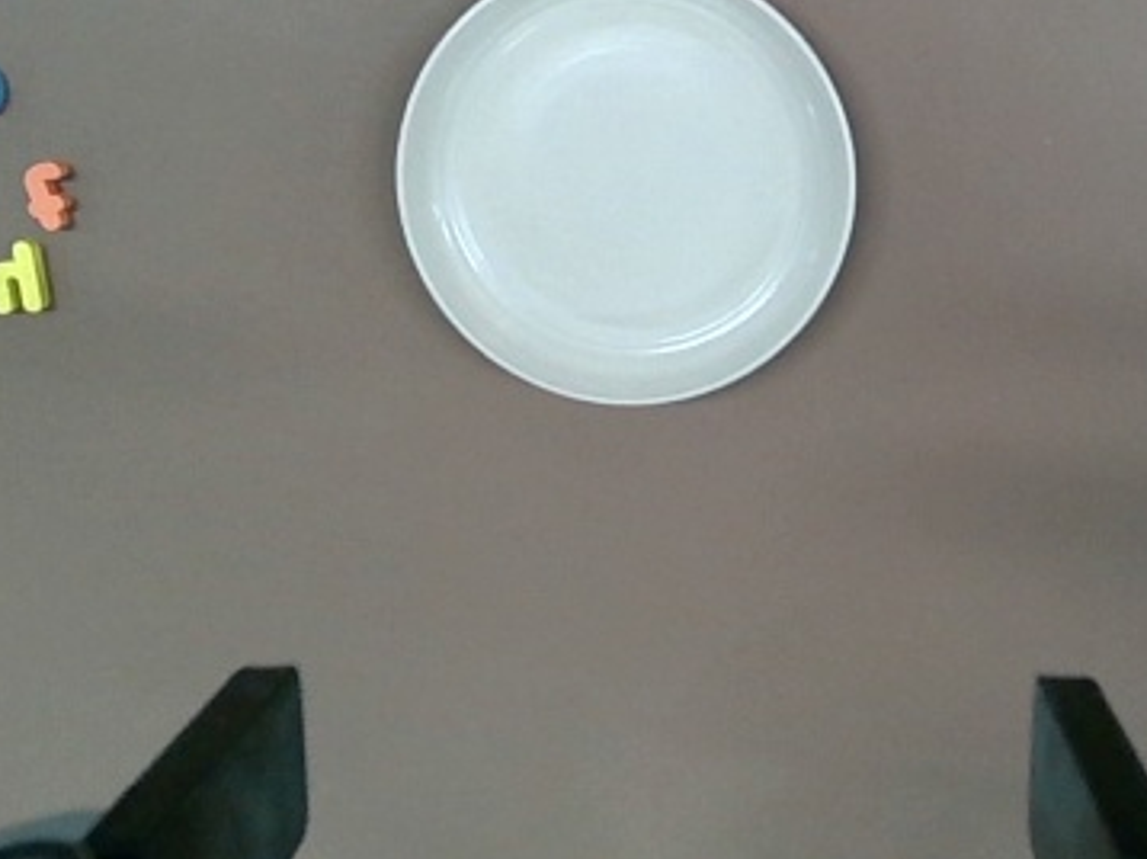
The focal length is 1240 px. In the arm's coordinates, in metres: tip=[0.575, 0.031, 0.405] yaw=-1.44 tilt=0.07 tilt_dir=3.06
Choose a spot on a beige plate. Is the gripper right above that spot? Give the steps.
Beige plate: pixel (626, 181)
Spot straight below the gripper: (741, 217)
Error right in the image: about -0.051 m
Error up in the image: about 0.017 m
Image right, in the arm's axes = (cos(yaw), sin(yaw)) = (cos(-1.44), sin(-1.44)) = (0.130, -0.991)
Image up, in the arm's axes = (-sin(yaw), cos(yaw)) = (0.991, 0.130)
Move = error right * image right + error up * image up = -0.051 * (0.130, -0.991) + 0.017 * (0.991, 0.130) = (0.010, 0.053) m
Goal = tip + move = (0.575, 0.031) + (0.010, 0.053) = (0.585, 0.084) m
Distance to move = sqrt(0.010^2 + 0.053^2) = 0.054 m
Lined up (within 0.02 m)? 0.054 >= 0.02, so no
